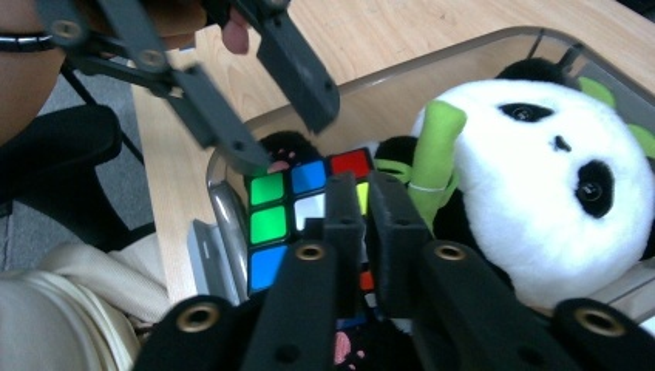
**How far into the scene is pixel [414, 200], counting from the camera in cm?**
15.9

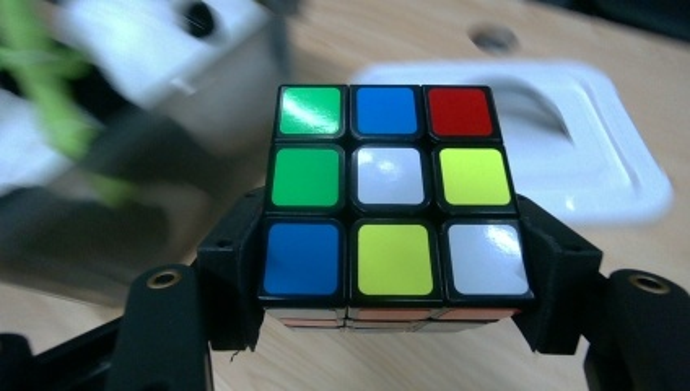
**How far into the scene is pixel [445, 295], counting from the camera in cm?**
7.1

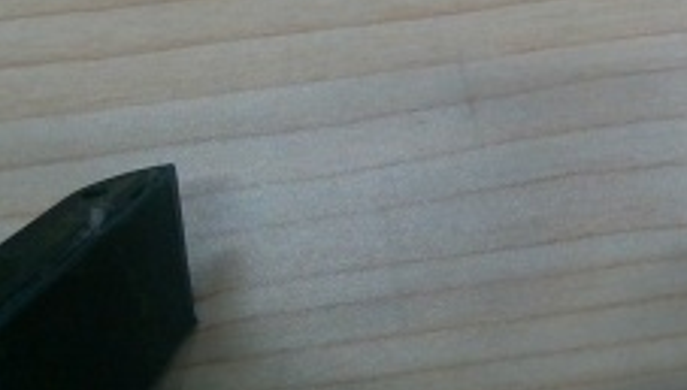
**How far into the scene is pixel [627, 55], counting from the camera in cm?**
10.9

